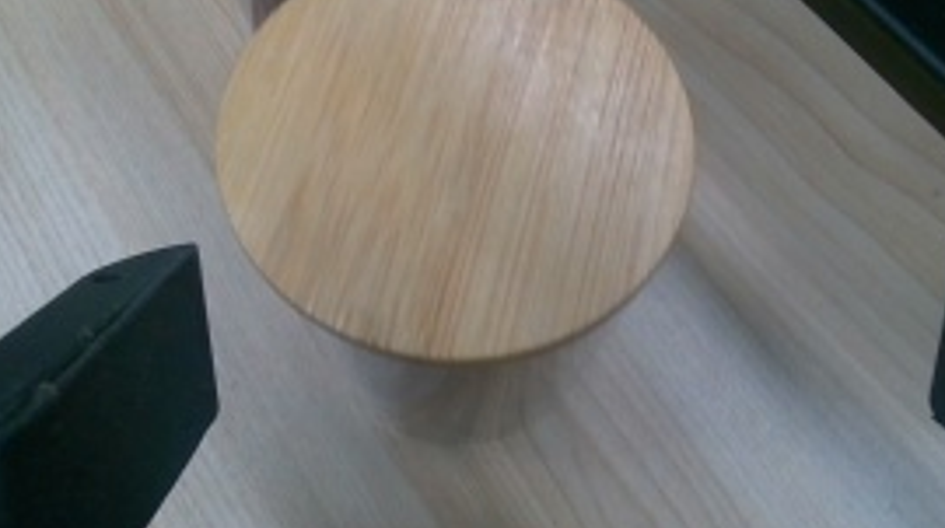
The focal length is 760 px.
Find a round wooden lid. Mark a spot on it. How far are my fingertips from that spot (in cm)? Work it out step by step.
Where the fingertips would meet: pixel (559, 257), depth: about 11.2 cm
Round wooden lid: pixel (456, 148), depth: about 10.6 cm
Ahead = object depth - fingertip depth = 10.6 - 11.2 = -0.6 cm
Right of the fingertips: about -1.5 cm
Down from the fingertips: about -1.5 cm
Distance = sqrt(ahead^2 + right^2 + down^2) = sqrt((-0.6)^2 + (-1.5)^2 + (-1.5)^2) = 2.2 cm
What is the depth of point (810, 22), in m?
0.227
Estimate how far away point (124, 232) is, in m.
0.189
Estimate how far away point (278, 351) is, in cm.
17.9
